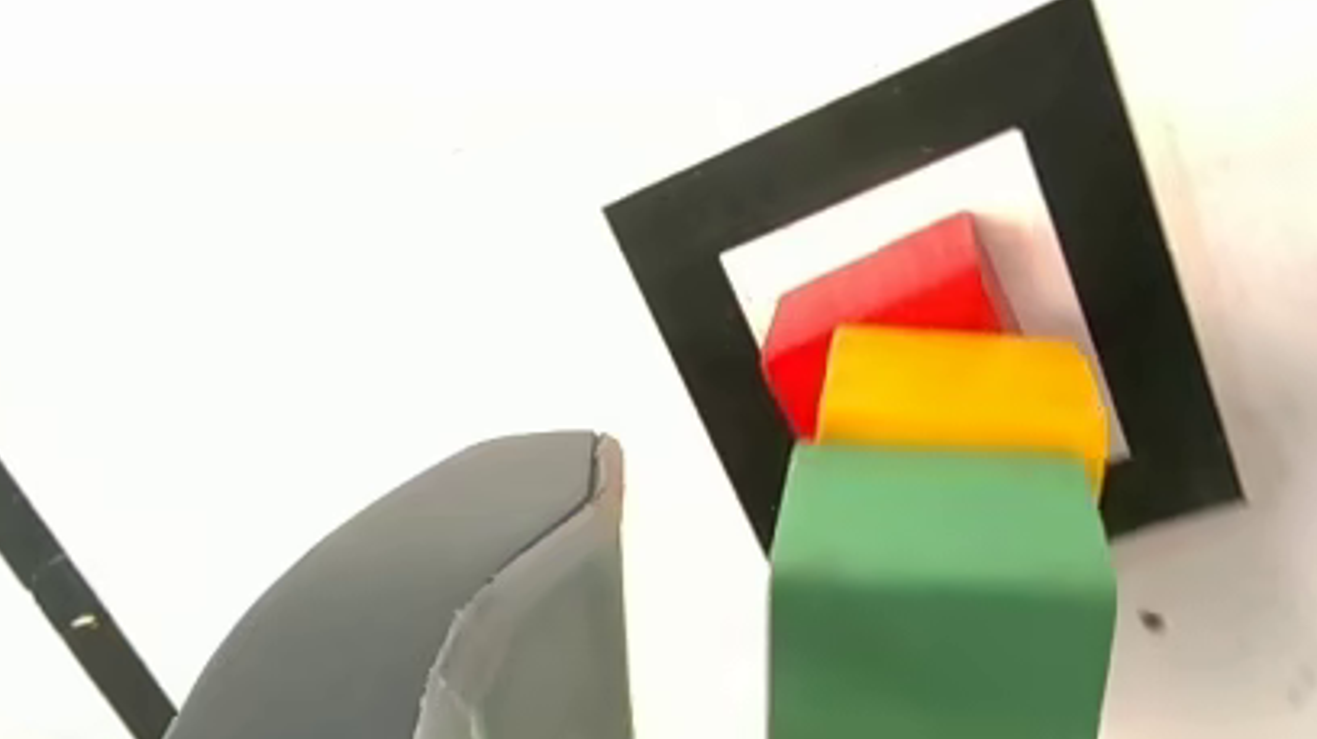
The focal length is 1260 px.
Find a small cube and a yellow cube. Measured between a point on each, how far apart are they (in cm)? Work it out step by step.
Small cube: at (931, 279), depth ≈ 21.8 cm
Yellow cube: at (902, 385), depth ≈ 19.6 cm
Difference in the image plane ≈ 2.4 cm
Depth difference = 21.8 - 19.6 = 2.2 cm
Total distance = √(difference in the image plane² + depth difference²) = √(2.4² + 2.2²) = 3.3 cm
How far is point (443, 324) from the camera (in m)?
0.275
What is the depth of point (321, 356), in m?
0.285
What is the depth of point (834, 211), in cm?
24.7
